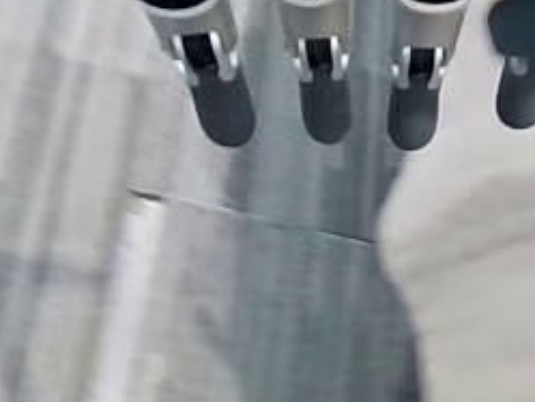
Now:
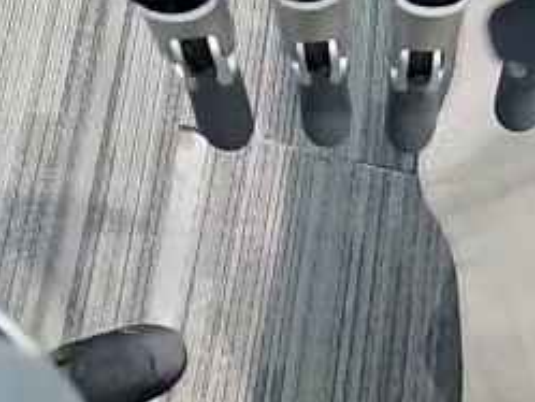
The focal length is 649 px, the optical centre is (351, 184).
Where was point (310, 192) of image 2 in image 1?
[266, 261]
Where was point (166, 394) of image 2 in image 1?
out of view
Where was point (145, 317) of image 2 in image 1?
[88, 396]
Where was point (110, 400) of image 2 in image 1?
out of view
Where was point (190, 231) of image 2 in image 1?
[140, 302]
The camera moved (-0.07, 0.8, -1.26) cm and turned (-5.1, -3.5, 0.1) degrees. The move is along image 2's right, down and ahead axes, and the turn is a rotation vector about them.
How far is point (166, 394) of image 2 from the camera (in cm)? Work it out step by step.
In image 1: out of view, so can't triangulate
Depth ≈ 52.9 cm
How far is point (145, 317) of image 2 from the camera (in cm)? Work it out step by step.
In image 1: (88, 396)
Lens distortion: small
With the camera's turn undone = (88, 396) rotated by (5.1, 3.5, -0.1) degrees = (139, 330)
Parallax in y = 330 - 317 = 13 px
Pixels from centre = 330 - 184 = 146 px
Depth = (focal length · move down - pixels from centre · move ahead) / parallax = (649 · 0.8 - 146 · (-1.26)) / 13 = (519.2 - (-183.96)) / 13 = 703.16 / 13 = 54.1 cm
